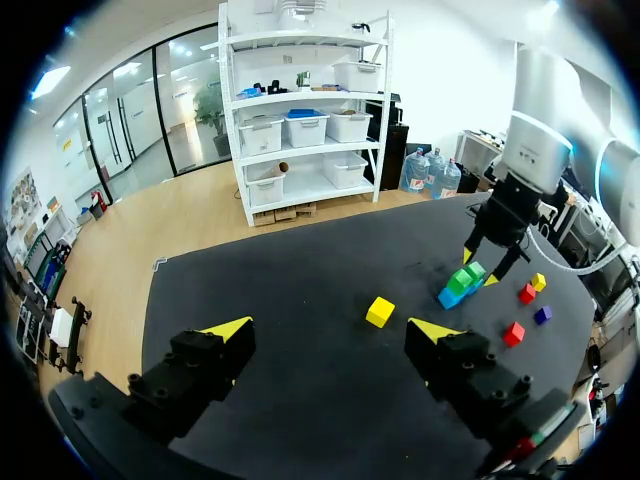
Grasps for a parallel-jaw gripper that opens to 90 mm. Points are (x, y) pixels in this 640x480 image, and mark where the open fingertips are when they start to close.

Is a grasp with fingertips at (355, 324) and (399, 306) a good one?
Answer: Yes

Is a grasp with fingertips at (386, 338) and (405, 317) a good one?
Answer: No

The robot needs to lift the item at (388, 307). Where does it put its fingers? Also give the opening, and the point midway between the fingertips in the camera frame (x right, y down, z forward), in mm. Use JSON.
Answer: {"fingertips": [[364, 307], [393, 323]], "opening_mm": 52, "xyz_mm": [76, 109, 304]}

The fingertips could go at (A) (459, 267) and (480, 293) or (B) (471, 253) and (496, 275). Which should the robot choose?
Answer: A

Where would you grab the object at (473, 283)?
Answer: [[456, 265], [478, 297]]

